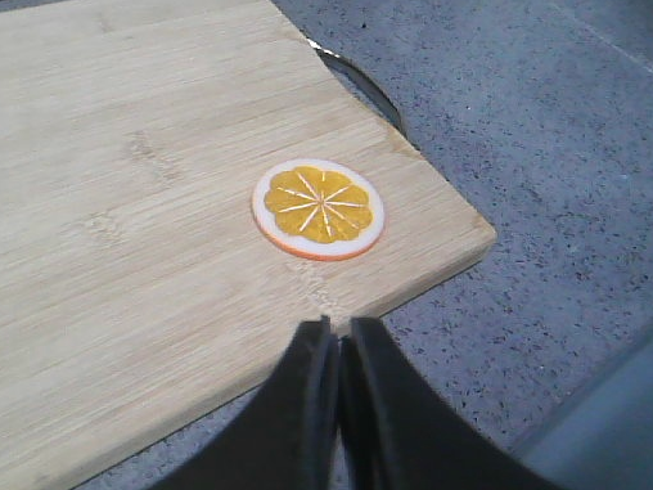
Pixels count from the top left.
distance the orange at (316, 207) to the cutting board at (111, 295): 9.0 centimeters
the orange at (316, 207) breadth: 5.8 centimeters
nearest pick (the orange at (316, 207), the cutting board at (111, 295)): the cutting board
